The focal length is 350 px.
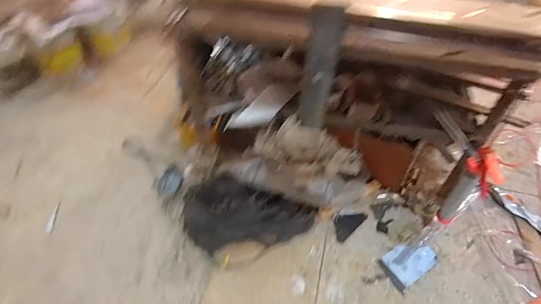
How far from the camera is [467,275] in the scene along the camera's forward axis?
1435 millimetres

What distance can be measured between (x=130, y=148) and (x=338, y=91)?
1.17 meters

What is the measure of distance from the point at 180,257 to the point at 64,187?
68.7 centimetres

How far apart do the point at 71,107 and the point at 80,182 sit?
23.53 inches

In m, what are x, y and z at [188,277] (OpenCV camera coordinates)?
(-0.322, 0.501, 1.419)

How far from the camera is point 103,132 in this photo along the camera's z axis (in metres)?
1.95

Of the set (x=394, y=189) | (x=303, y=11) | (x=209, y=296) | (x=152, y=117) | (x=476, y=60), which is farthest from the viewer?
(x=152, y=117)

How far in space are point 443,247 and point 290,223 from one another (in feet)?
2.31

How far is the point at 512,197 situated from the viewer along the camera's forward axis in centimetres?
169.3

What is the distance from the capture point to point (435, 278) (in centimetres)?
143.1

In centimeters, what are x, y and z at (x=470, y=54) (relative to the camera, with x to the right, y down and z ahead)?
(55.4, -26.9, 92.9)

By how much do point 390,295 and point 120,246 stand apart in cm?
114.9

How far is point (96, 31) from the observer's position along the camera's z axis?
7.470ft

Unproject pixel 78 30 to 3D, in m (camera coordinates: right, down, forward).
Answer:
(-1.173, -0.743, 2.266)

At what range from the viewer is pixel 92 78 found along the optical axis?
2.22m

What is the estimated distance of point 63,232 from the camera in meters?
1.58

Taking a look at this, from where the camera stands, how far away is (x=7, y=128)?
80.81 inches

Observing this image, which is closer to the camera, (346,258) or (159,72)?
(346,258)

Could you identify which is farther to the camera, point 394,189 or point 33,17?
point 33,17

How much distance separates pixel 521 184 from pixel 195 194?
1714 mm

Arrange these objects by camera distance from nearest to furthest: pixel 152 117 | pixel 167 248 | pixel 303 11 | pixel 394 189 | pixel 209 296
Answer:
pixel 303 11
pixel 209 296
pixel 167 248
pixel 394 189
pixel 152 117

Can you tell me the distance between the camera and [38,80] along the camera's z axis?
7.024 feet

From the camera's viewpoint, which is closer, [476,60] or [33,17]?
[476,60]
